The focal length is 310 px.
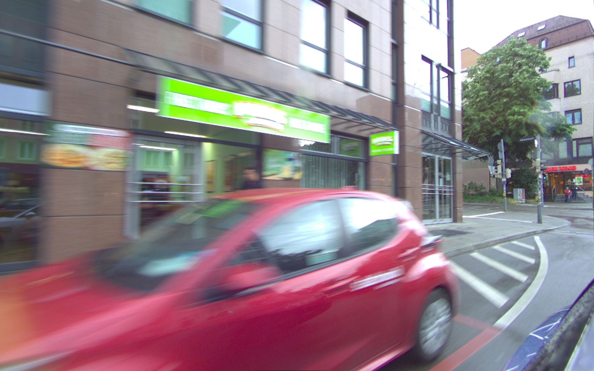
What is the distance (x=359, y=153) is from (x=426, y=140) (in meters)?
3.39

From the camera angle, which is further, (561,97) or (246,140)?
(561,97)

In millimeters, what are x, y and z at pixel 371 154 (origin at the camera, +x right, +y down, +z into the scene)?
(2244, -748, 8785)

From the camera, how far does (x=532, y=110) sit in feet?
87.2

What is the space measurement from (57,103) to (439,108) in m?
11.6

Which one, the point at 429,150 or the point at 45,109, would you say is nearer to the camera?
the point at 45,109

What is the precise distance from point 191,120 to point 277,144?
218 cm

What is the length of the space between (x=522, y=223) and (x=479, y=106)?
20.9 metres

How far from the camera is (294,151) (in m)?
7.06

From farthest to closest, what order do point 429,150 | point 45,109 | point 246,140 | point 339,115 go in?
point 429,150 → point 246,140 → point 339,115 → point 45,109

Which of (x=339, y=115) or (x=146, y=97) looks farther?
(x=339, y=115)

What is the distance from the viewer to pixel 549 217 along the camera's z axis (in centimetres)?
1587

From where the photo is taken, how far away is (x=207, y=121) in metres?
5.13

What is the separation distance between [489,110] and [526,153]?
26.5 ft

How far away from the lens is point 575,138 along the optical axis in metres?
34.5

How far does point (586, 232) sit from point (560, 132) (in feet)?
80.3

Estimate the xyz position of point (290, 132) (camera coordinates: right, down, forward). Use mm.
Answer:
(-62, -962, 6174)

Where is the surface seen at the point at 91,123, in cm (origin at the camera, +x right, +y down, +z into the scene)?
(-305, -86, 466)

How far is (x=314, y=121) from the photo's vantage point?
21.5ft

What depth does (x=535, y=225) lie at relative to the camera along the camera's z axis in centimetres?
1214

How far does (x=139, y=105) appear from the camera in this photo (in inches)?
243

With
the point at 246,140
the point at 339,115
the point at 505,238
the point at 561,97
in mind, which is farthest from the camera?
the point at 561,97

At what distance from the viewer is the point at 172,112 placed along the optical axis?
15.8 ft
